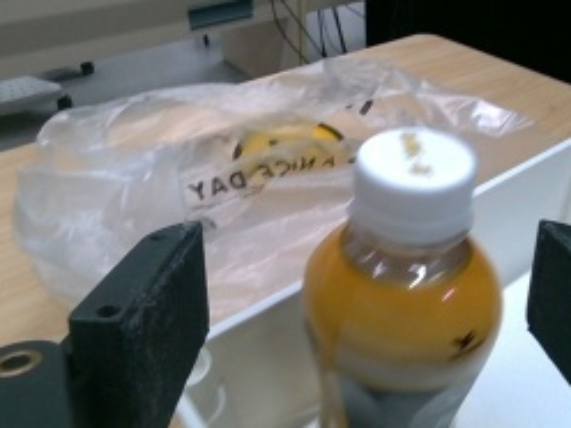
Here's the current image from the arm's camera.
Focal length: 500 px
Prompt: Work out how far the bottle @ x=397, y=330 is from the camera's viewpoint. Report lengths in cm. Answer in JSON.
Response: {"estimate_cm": 12.5}

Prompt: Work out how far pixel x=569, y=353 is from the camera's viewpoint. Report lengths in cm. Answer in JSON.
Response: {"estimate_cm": 8.5}

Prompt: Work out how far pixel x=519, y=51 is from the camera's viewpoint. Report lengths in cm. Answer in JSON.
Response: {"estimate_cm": 141.3}

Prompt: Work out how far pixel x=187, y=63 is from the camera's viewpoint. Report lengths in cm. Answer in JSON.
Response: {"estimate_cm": 218.6}

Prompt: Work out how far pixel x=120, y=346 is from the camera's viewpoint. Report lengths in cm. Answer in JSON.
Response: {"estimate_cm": 6.7}

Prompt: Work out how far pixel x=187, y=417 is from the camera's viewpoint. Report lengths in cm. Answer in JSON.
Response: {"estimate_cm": 16.4}

